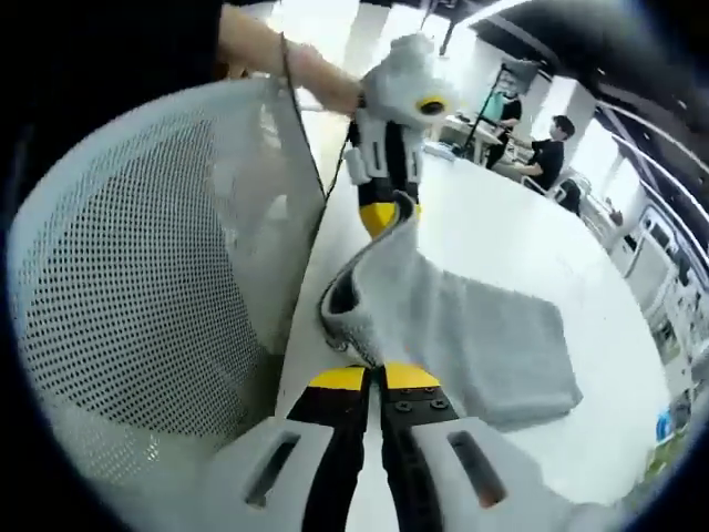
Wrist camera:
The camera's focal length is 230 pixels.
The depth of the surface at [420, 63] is 128 mm.
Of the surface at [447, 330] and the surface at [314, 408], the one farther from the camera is the surface at [447, 330].
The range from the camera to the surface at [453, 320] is 231 mm.
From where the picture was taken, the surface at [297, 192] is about 260 mm away.
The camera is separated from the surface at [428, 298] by 245 mm.
